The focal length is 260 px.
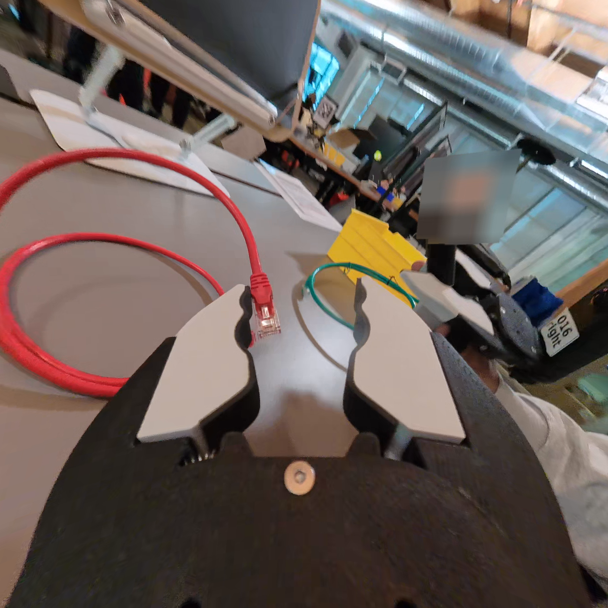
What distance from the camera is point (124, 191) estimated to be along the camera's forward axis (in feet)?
0.96

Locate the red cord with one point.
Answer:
(138, 243)

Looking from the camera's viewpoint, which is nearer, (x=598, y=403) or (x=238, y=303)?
(x=238, y=303)

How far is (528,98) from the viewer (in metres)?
3.80

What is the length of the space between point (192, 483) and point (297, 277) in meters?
0.35

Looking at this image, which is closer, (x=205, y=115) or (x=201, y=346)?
(x=201, y=346)

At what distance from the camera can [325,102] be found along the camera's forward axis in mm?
3094

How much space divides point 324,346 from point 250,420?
0.23 metres

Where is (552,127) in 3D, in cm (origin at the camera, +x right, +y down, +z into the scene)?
(367.9, -261.4, 377.8)

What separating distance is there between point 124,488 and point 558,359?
0.31 m

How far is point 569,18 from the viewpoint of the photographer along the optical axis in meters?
2.60

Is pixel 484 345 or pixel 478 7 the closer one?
pixel 484 345

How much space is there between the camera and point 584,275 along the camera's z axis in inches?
84.07

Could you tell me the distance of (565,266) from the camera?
477.5 cm

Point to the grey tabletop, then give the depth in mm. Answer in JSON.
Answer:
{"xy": [138, 210], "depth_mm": 283}

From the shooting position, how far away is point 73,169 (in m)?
0.27

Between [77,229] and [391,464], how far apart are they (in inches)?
11.23

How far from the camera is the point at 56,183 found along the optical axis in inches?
9.49

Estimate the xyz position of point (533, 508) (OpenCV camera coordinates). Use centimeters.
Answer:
(4.4, 3.9, 4.9)
